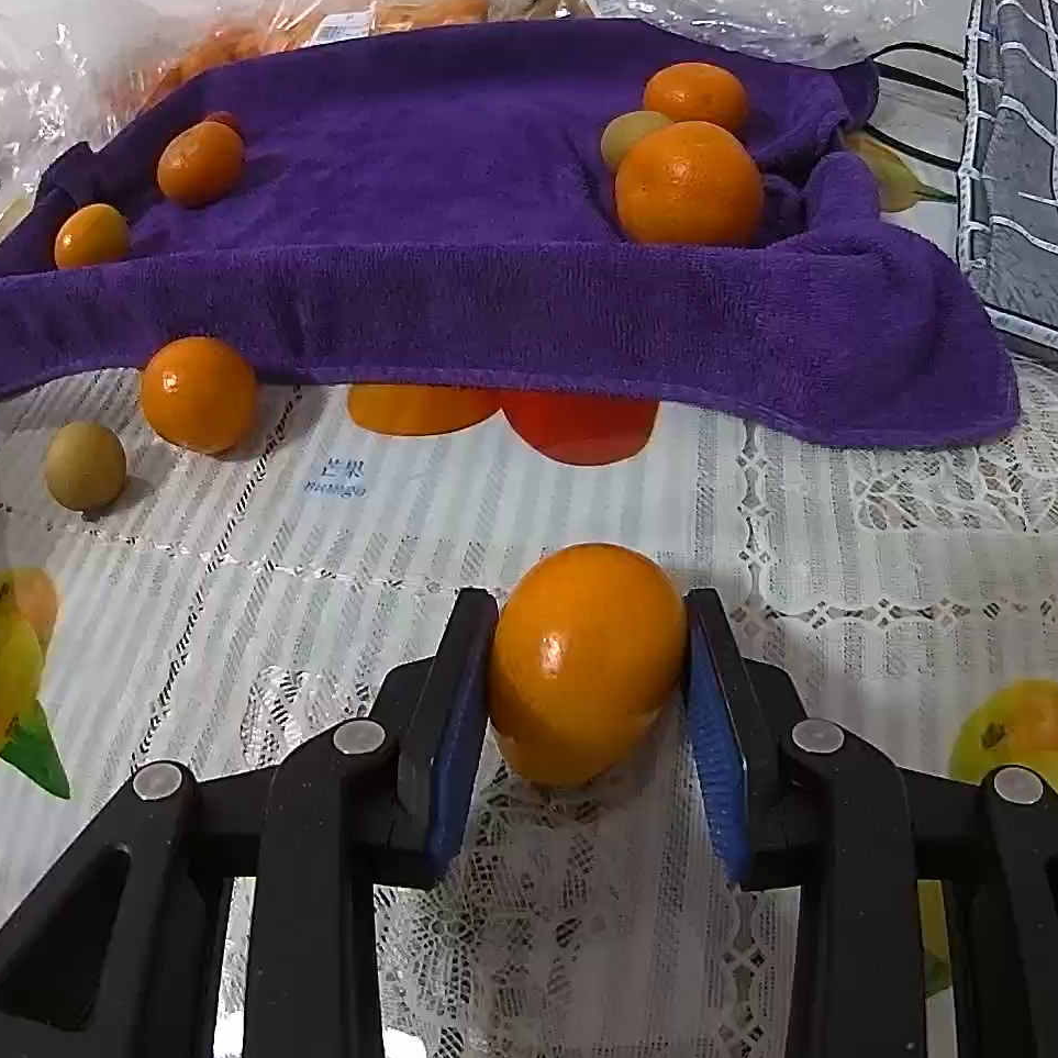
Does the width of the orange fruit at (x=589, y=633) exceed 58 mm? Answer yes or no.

no

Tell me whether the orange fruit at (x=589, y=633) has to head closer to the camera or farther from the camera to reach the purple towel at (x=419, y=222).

farther

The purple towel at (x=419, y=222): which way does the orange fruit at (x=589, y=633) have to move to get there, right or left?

left

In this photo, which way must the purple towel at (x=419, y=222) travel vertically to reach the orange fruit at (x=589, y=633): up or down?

down

